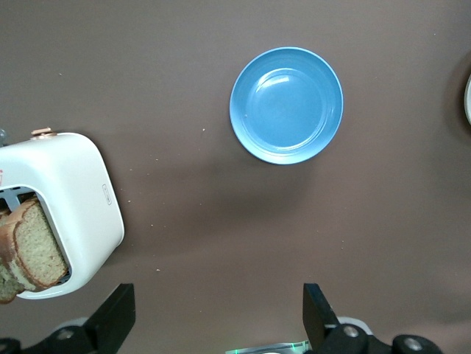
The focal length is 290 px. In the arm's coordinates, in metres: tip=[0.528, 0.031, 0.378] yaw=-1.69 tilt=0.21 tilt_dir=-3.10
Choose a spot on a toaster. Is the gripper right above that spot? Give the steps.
Toaster: pixel (59, 167)
Where the gripper would land: (224, 152)
Offset right in the picture ≈ -0.225 m
Offset up in the picture ≈ 0.015 m, after correcting for the viewing angle (in raw pixels, the point is below the landing spot)
Picture right, in the arm's axes = (cos(yaw), sin(yaw)) = (cos(-1.69), sin(-1.69)) = (-0.119, -0.993)
Picture up, in the arm's axes = (-sin(yaw), cos(yaw)) = (0.993, -0.119)
Move = offset right × picture right + offset up × picture up = -0.225 × (-0.119, -0.993) + 0.015 × (0.993, -0.119) = (0.042, 0.222) m
New position = tip + move = (0.528, 0.031) + (0.042, 0.222) = (0.570, 0.253) m
Length of the move = √(0.042² + 0.222²) = 0.226 m
Lined up (within 0.02 m)? 0.226 ≥ 0.02, so no
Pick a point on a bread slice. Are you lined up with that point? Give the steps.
Bread slice: pixel (30, 252)
Where the gripper would land: (224, 152)
Offset right in the picture ≈ -0.239 m
Offset up in the picture ≈ -0.072 m
Picture right, in the arm's axes = (cos(yaw), sin(yaw)) = (cos(-1.69), sin(-1.69)) = (-0.119, -0.993)
Picture up, in the arm's axes = (-sin(yaw), cos(yaw)) = (0.993, -0.119)
Move = offset right × picture right + offset up × picture up = -0.239 × (-0.119, -0.993) + (-0.072) × (0.993, -0.119) = (-0.043, 0.246) m
New position = tip + move = (0.528, 0.031) + (-0.043, 0.246) = (0.485, 0.277) m
Length of the move = √((-0.043)² + 0.246²) = 0.250 m
Lined up (within 0.02 m)? 0.250 ≥ 0.02, so no
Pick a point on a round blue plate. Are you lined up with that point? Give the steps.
Round blue plate: pixel (287, 97)
Where the gripper would land: (224, 152)
Offset right in the picture ≈ 0.114 m
Offset up in the picture ≈ 0.096 m
Picture right, in the arm's axes = (cos(yaw), sin(yaw)) = (cos(-1.69), sin(-1.69)) = (-0.119, -0.993)
Picture up, in the arm's axes = (-sin(yaw), cos(yaw)) = (0.993, -0.119)
Move = offset right × picture right + offset up × picture up = 0.114 × (-0.119, -0.993) + 0.096 × (0.993, -0.119) = (0.082, -0.125) m
New position = tip + move = (0.528, 0.031) + (0.082, -0.125) = (0.610, -0.094) m
Length of the move = √(0.082² + (-0.125)²) = 0.149 m
Lined up (within 0.02 m)? 0.149 ≥ 0.02, so no
